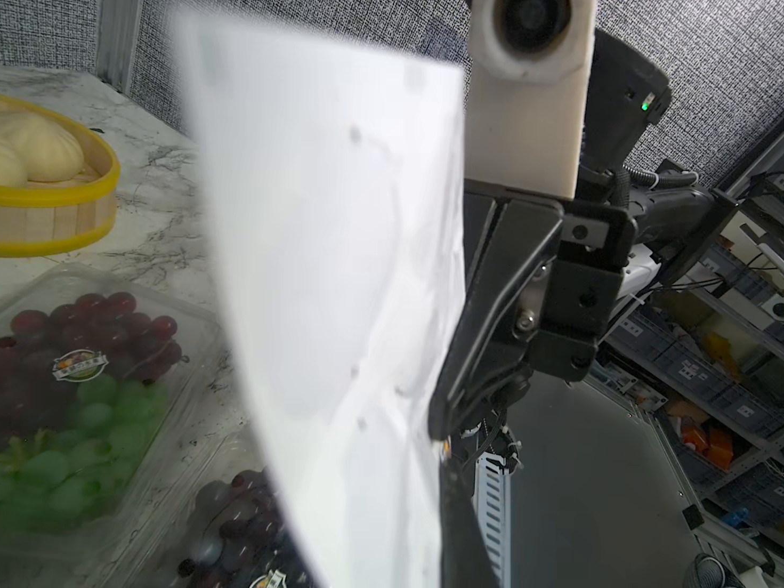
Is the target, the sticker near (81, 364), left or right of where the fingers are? Left.
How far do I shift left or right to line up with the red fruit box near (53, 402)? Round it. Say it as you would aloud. Left nine inches.
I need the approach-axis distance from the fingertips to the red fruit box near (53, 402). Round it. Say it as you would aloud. Four inches.
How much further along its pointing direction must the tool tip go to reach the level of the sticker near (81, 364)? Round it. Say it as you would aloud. Four inches.
